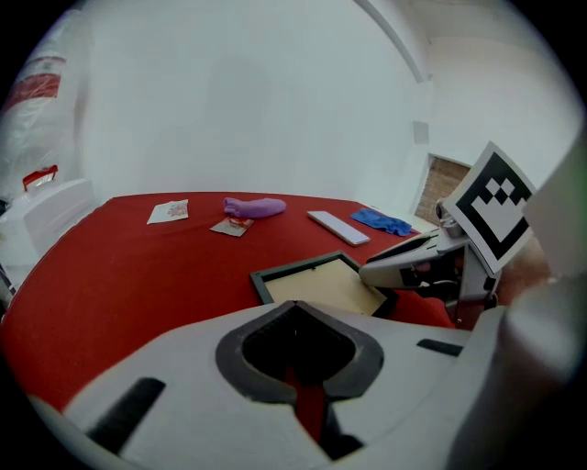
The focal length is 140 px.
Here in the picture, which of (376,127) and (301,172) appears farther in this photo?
(376,127)

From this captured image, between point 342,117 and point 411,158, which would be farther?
point 411,158

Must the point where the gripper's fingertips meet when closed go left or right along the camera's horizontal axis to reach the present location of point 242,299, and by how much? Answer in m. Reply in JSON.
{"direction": "left", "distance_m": 0.060}

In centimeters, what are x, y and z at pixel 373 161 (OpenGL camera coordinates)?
(51.6, 47.9, -76.8)

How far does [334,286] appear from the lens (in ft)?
0.52

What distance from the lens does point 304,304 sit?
0.321 ft

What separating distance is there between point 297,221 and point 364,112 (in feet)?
2.56

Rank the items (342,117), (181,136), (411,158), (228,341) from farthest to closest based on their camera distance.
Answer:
(411,158) > (342,117) > (181,136) > (228,341)

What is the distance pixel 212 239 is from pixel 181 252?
0.05 m

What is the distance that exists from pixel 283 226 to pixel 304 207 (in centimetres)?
19.8

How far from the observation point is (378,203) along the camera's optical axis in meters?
1.00

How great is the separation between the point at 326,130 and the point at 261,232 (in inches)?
22.96

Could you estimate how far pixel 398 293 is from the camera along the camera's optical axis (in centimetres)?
16.5

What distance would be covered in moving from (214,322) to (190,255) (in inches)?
5.18

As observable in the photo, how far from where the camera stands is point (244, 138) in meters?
0.41

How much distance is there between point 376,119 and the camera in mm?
624

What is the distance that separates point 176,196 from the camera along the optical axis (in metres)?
0.34

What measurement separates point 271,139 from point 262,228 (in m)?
0.39

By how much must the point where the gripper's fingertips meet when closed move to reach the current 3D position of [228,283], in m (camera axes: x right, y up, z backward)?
(-0.081, -0.001, -0.031)

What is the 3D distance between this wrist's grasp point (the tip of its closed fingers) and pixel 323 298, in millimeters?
44

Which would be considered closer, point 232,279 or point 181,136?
point 232,279

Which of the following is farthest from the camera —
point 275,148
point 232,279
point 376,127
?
point 376,127

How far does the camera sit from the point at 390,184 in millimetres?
986

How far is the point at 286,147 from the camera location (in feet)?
1.62

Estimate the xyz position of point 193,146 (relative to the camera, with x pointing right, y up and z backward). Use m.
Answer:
(-0.322, 0.281, -0.338)

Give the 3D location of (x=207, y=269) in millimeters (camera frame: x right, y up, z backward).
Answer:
(-105, -42, -149)

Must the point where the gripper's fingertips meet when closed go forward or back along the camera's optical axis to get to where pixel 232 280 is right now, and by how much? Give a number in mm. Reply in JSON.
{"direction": "forward", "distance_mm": 35}
